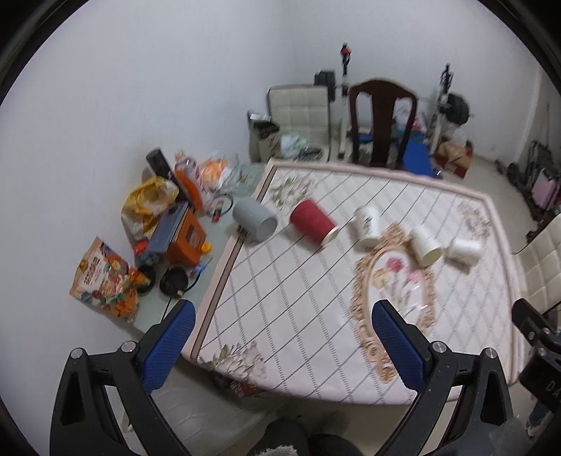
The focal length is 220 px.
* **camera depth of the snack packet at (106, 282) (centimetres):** 40.0
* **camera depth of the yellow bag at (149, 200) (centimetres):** 50.8
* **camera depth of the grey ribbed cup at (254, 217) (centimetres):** 52.9
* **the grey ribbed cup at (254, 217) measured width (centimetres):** 7.7
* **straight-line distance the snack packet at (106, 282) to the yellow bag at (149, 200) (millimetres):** 253
